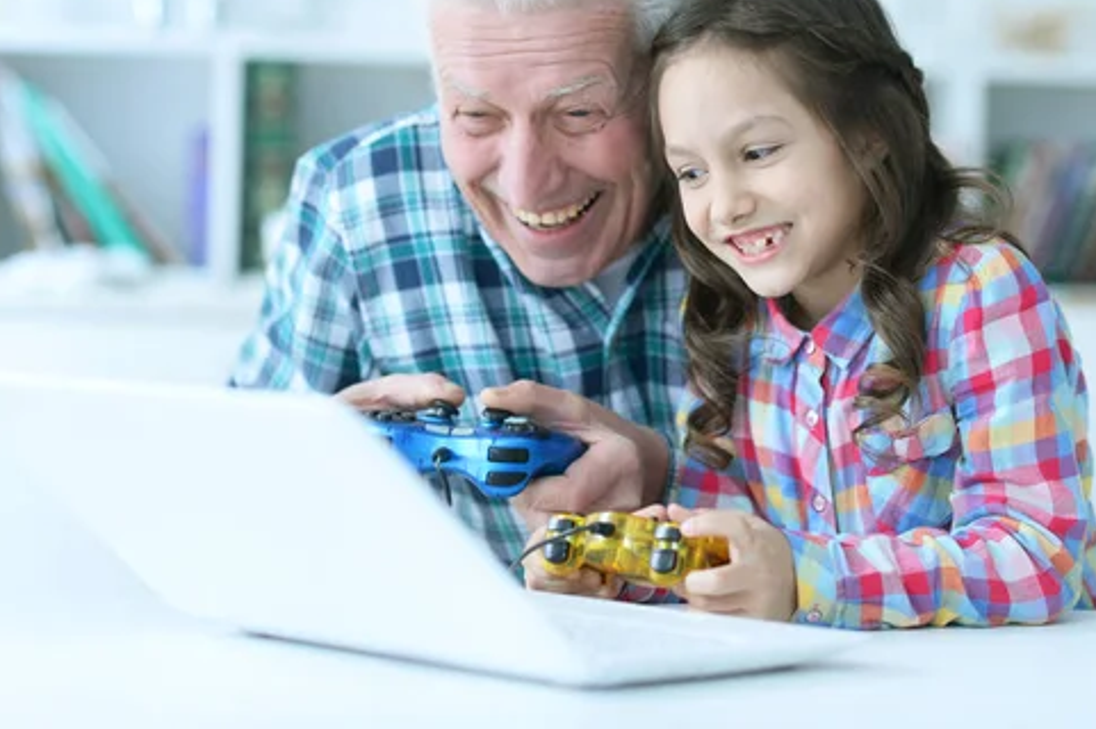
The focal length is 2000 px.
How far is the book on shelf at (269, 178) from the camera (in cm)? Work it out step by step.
Edge pixels: (267, 62), (262, 265)
Real size ≈ 37.9 cm
Size in the image = sqrt((267 - 262)^2 + (265 - 62)^2) = 203 px
Distance = focal length * real size / size in the image = 2000 * 37.9 / 203 = 373.4 cm
